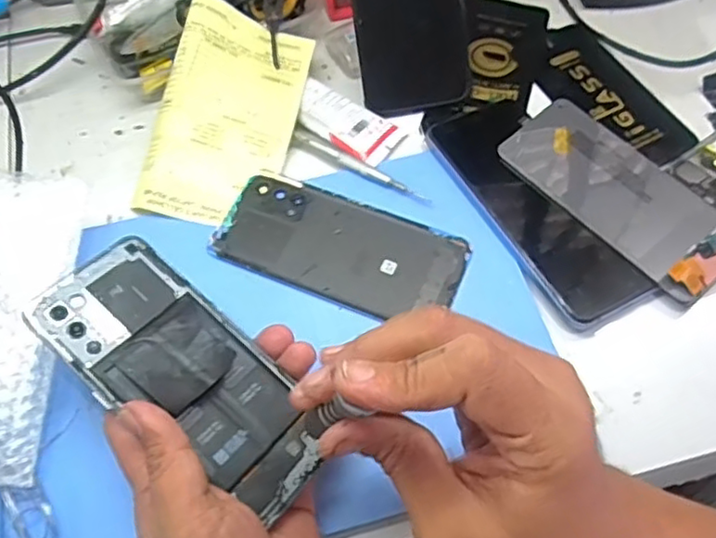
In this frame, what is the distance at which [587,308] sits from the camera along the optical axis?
1.260 ft

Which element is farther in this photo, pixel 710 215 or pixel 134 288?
pixel 710 215

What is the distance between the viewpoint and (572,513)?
0.752 ft

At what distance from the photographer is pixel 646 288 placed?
1.297 ft

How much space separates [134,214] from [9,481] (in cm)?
18.1

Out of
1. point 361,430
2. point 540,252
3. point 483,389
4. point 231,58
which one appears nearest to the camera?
point 483,389

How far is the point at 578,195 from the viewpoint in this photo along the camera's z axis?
42.2cm

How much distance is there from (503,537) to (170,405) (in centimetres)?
16.2

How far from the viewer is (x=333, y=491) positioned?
341 millimetres

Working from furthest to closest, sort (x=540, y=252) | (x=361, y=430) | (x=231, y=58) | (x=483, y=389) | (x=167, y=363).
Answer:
1. (x=231, y=58)
2. (x=540, y=252)
3. (x=167, y=363)
4. (x=361, y=430)
5. (x=483, y=389)

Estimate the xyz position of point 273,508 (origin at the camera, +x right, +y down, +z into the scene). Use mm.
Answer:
(-39, 112, 306)

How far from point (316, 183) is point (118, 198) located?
0.445ft

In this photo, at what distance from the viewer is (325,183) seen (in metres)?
0.437

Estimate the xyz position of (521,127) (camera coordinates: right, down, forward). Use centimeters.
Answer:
(11.3, -9.7, 45.4)

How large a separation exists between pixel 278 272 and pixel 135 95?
19.8cm

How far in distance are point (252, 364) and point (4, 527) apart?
149 millimetres

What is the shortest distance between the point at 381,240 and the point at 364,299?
4.1 cm

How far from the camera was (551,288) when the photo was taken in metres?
0.390

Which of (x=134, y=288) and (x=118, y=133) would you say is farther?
(x=118, y=133)

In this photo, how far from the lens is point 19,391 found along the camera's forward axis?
346 mm

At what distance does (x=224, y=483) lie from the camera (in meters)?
0.304

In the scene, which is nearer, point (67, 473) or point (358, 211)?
point (67, 473)

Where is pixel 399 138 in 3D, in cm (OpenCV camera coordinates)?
(2.9, -9.2, 46.5)
